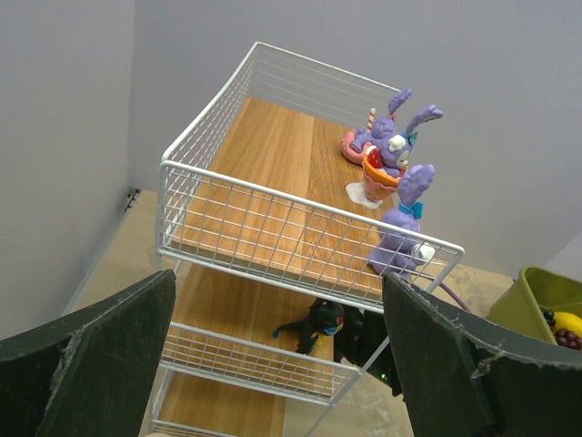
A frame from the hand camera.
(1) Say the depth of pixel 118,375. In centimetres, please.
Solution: 9.9 cm.
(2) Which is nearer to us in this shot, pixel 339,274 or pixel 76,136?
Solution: Pixel 339,274.
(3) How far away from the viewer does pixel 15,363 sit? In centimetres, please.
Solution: I'd estimate 6.3 cm.
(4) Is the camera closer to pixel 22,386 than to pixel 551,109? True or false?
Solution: true
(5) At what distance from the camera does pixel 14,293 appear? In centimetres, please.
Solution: The depth is 46.5 cm.
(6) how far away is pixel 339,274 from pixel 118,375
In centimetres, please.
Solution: I get 18.9 cm.
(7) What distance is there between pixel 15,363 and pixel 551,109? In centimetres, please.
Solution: roughly 94.0 cm
